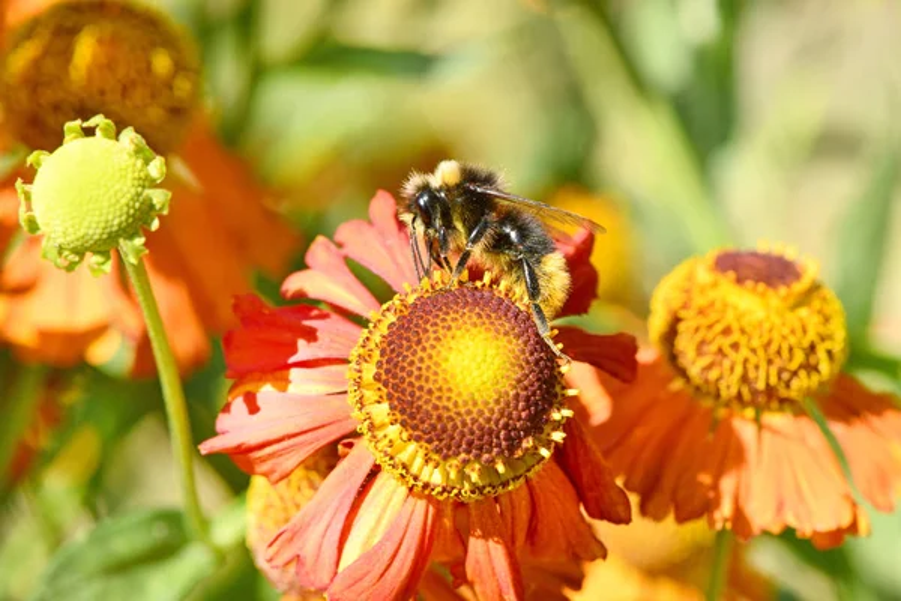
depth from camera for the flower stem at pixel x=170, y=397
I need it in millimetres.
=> 143
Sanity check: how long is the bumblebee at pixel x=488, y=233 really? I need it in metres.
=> 0.016
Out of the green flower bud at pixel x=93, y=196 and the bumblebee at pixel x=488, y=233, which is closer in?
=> green flower bud
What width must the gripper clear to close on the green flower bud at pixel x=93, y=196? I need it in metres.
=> 0.011
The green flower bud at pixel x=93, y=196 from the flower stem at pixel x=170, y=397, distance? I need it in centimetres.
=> 2.0
